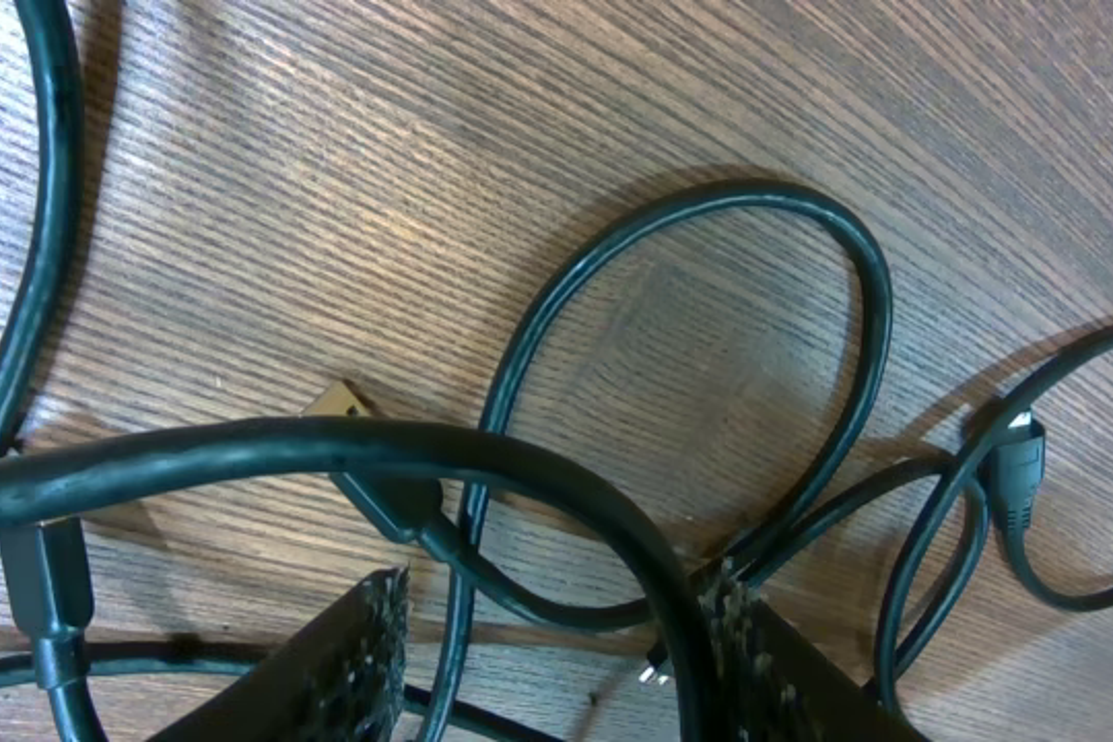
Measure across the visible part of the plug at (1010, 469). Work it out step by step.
True size ~ 1.8 cm
Edges: (983, 462), (1041, 477)
Size in pixels = sqrt((1041 - 983)**2 + (477 - 462)**2) = 60 px
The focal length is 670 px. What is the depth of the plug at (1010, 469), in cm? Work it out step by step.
Depth = focal length * true size / size in pixels = 670 * 1.8 / 60 = 20.1 cm
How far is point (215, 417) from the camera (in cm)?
12.7
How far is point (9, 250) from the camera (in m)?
0.106
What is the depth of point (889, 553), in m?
0.201
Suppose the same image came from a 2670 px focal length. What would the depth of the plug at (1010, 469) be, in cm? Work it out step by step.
Depth = focal length * true size / size in pixels = 2670 * 1.8 / 60 = 80.1 cm
